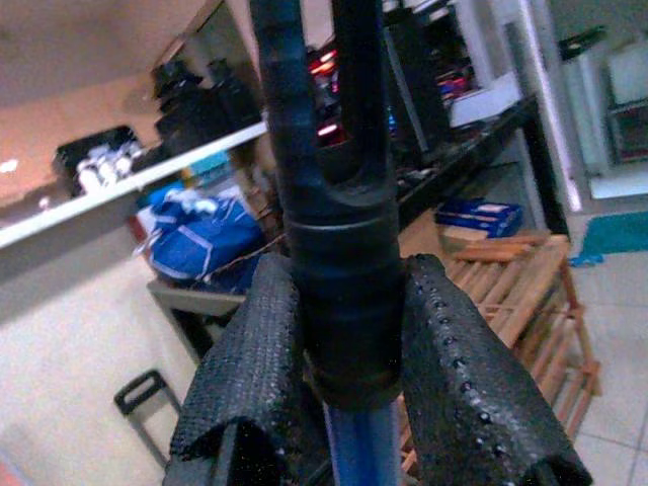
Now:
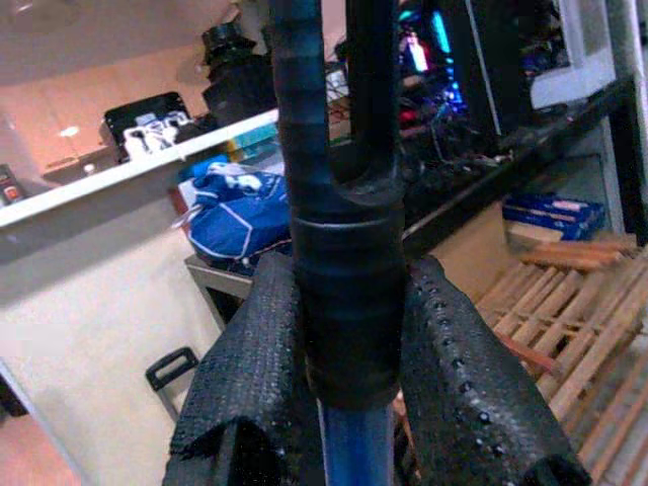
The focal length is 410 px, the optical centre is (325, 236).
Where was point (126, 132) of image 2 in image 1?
[79, 165]
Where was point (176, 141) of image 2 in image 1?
[132, 171]
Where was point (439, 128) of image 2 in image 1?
hidden
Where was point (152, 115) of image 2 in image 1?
[104, 148]
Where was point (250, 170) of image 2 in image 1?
[205, 195]
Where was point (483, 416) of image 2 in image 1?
on the gripper
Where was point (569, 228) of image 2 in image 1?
[492, 228]
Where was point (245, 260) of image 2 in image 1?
[206, 278]
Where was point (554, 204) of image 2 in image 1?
[479, 207]
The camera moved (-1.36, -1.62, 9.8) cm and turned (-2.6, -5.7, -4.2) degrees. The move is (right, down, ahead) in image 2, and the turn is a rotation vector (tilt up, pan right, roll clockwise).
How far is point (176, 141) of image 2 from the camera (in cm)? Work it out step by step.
In image 1: (132, 171)
Lens distortion: small
Without the rotation = (132, 171) rotated by (2.6, 5.7, 4.2) degrees = (184, 143)
Disparity in x = 184 - 176 = 8 px, too small to triangulate
Depth ≈ 121.6 cm
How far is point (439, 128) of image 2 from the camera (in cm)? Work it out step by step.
In image 1: hidden, so can't triangulate
Depth ≈ 100.8 cm
